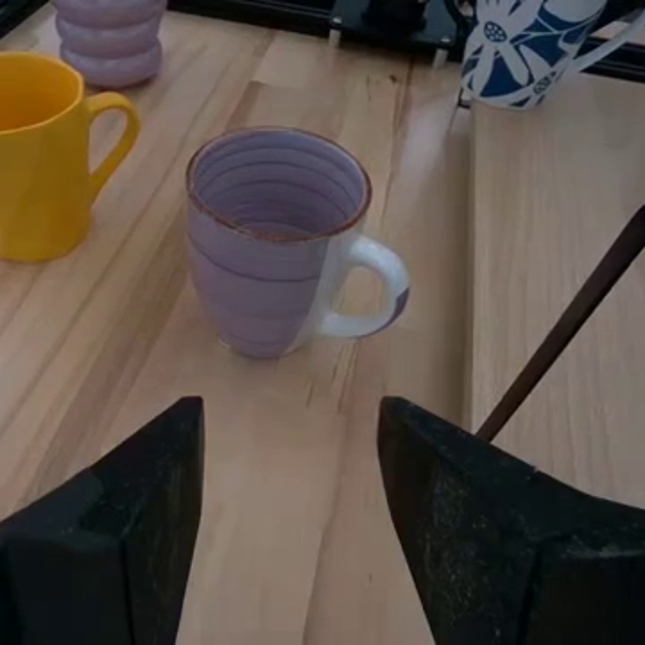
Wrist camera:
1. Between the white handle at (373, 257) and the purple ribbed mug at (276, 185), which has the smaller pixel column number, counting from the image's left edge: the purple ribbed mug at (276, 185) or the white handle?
the purple ribbed mug
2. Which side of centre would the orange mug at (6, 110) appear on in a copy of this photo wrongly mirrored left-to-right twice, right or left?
left
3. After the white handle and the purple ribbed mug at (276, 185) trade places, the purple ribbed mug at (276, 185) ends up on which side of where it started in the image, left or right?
right
